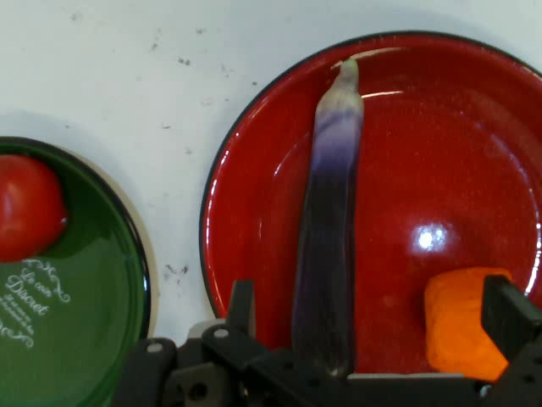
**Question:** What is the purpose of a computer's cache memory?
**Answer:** It stores frequently used data so that the processor can access it more quickly.

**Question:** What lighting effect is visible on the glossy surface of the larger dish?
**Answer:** Bright specular reflections.

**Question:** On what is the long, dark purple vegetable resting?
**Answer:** On the red plate.

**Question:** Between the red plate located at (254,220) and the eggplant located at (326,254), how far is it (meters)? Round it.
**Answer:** 0.07 m

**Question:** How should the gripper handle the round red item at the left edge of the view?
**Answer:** Gently, to avoid bruising it.

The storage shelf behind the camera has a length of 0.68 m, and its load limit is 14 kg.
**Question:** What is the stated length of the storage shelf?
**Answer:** 0.68 m

